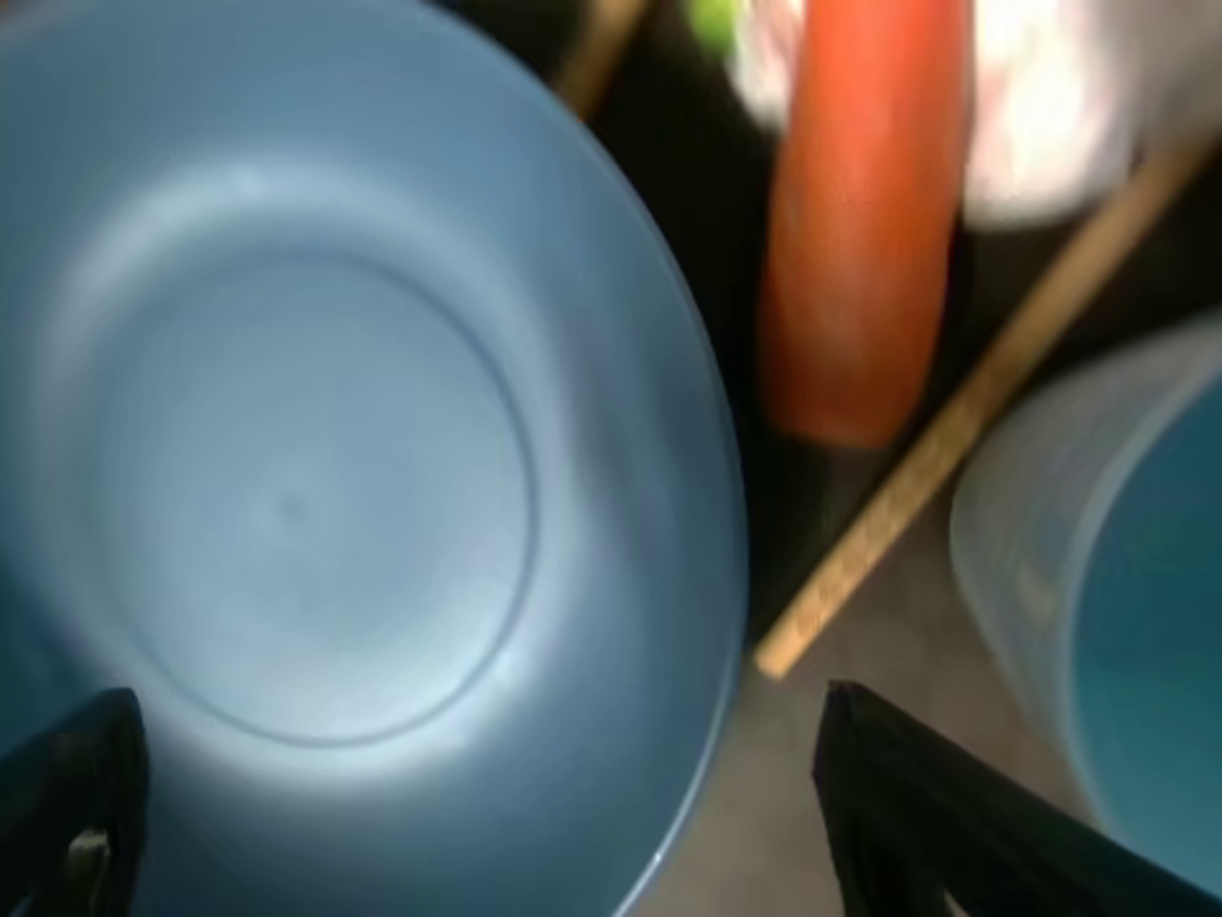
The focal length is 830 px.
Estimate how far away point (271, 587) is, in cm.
19.4
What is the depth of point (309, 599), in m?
0.19
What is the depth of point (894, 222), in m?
0.13
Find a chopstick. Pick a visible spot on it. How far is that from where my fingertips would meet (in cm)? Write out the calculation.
Where the fingertips would meet: pixel (486, 757), depth ≈ 9.5 cm
Chopstick: pixel (981, 406), depth ≈ 14.6 cm
Ahead = object depth − fingertip depth = 14.6 − 9.5 = 5.1 cm
Right of the fingertips ≈ 8.8 cm
Down from the fingertips ≈ -4.3 cm
Straight-line distance = √(ahead² + right² + down²) = √(5.1² + 8.8² + (-4.3)²) = 11.0 cm
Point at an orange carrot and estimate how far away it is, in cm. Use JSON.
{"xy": [859, 230], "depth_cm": 13.2}
